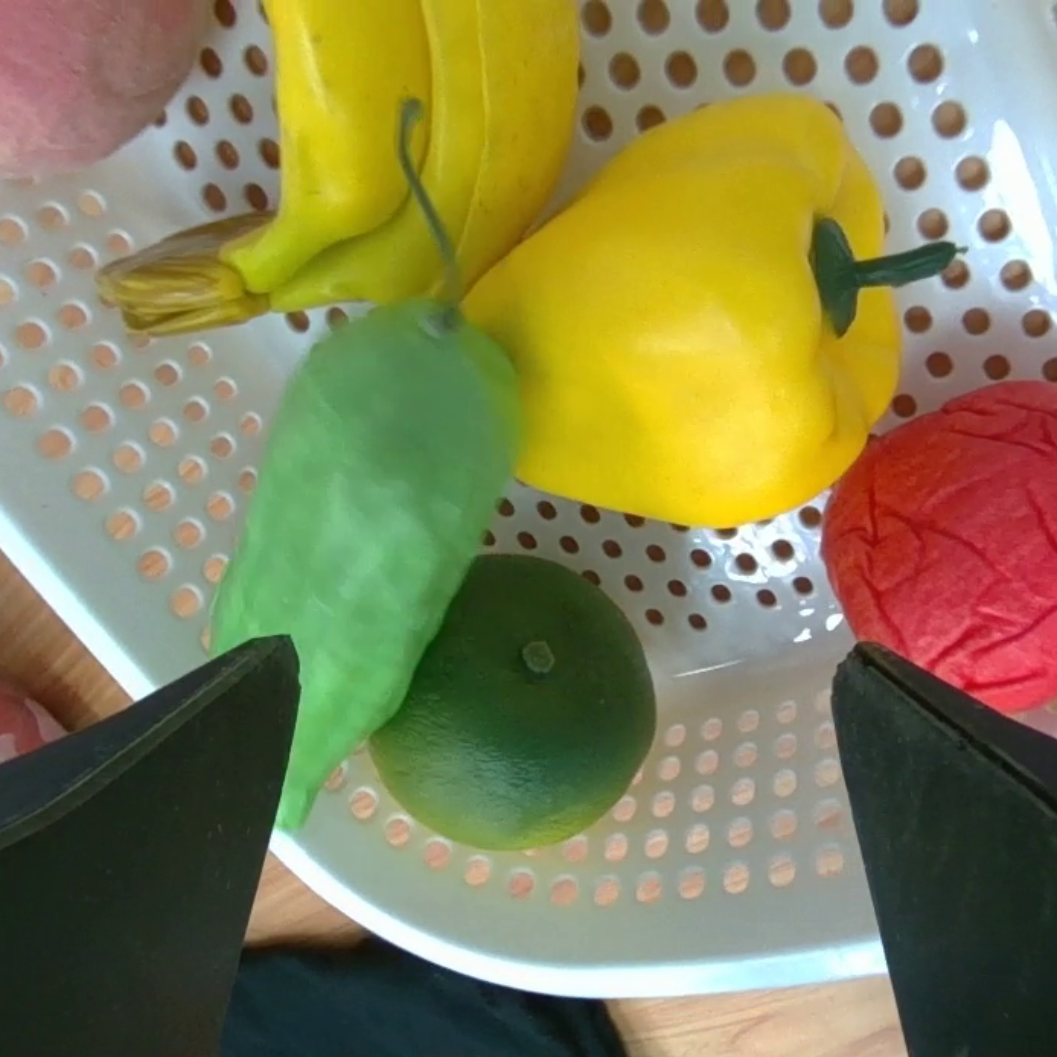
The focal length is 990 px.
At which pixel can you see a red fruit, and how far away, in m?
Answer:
996,538, 0.177 m
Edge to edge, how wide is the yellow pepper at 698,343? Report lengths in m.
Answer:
The estimated width of the yellow pepper at 698,343 is 0.086 m.
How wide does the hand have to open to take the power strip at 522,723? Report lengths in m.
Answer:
The camera can't see the power strip from here.
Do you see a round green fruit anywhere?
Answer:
Yes
